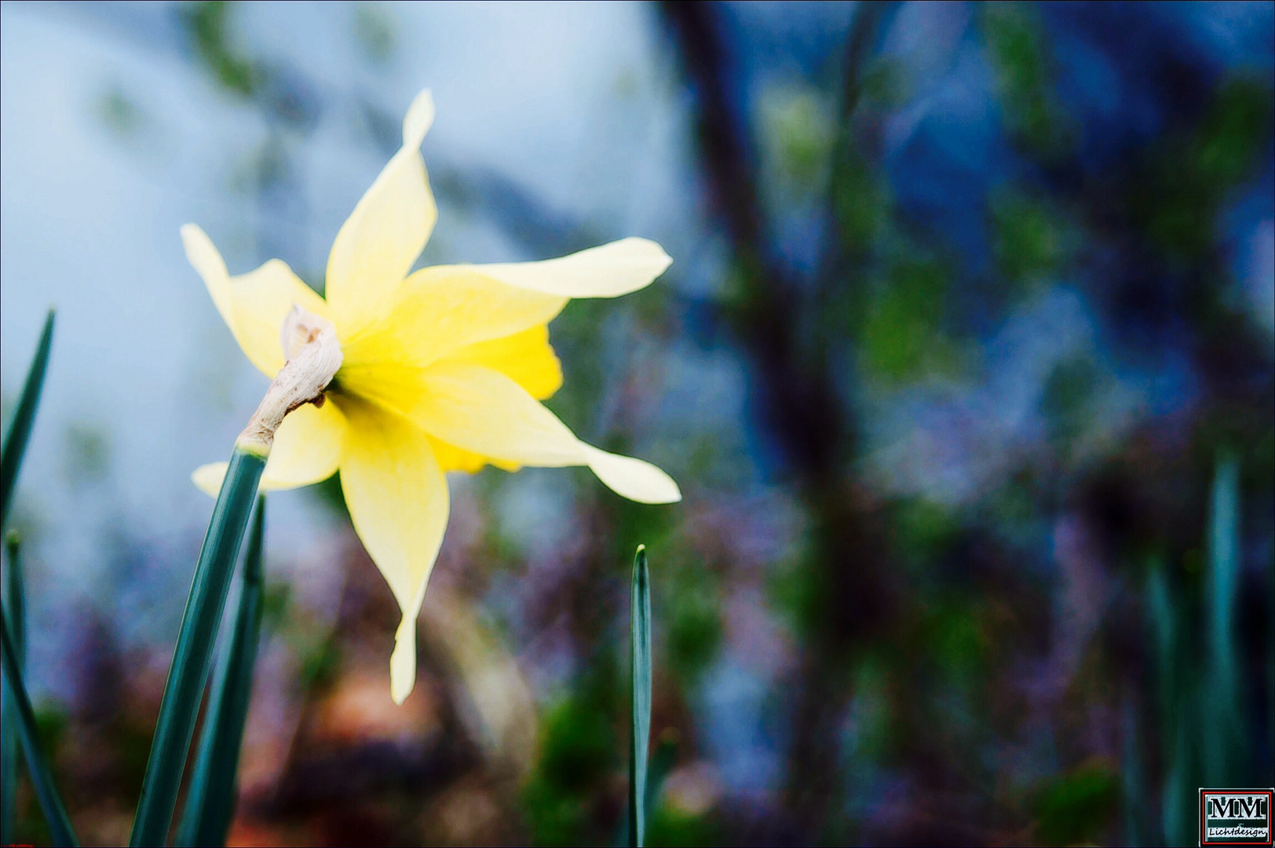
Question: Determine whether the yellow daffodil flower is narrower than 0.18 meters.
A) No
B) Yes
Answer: B)

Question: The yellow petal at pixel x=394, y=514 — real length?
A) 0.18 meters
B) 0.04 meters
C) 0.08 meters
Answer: B)

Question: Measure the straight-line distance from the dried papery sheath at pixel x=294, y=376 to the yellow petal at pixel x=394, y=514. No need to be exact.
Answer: 0.02 meters

